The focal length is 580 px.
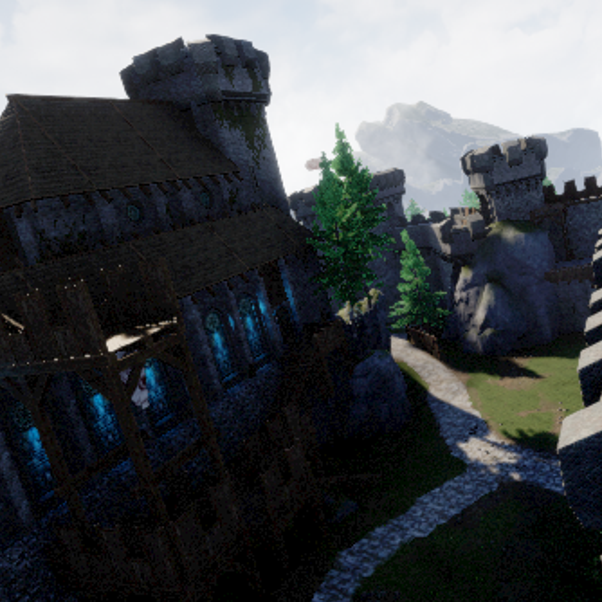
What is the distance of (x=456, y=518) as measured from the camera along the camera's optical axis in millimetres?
27281

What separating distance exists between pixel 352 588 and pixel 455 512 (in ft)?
25.1

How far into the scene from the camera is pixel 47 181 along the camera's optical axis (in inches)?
1142

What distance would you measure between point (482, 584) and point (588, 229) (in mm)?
39852

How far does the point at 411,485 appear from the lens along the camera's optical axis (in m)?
32.1

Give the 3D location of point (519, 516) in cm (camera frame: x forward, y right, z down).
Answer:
(2670, 1064, 1042)

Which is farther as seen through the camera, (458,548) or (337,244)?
(337,244)

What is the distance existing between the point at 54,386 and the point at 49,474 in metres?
3.36

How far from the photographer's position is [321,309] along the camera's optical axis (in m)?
42.3

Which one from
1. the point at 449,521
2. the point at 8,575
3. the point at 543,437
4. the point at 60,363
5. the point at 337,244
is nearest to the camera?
the point at 60,363

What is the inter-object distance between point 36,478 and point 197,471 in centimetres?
751

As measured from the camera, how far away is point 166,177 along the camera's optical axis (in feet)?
114

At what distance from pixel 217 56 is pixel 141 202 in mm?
12923

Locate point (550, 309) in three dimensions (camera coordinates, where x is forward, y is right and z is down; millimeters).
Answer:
(48424, 22274, 711)

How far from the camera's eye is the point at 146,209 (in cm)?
3380

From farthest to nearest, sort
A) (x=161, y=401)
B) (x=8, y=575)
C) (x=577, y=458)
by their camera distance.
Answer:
(x=161, y=401), (x=8, y=575), (x=577, y=458)

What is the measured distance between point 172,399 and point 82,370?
11.2 m

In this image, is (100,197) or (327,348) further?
(327,348)

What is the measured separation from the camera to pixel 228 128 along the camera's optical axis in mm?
40727

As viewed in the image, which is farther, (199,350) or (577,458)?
(199,350)

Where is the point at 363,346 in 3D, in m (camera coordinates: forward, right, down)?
(43.97, 4.97, 3.49)

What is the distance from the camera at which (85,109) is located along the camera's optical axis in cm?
3454

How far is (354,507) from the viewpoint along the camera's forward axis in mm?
29420
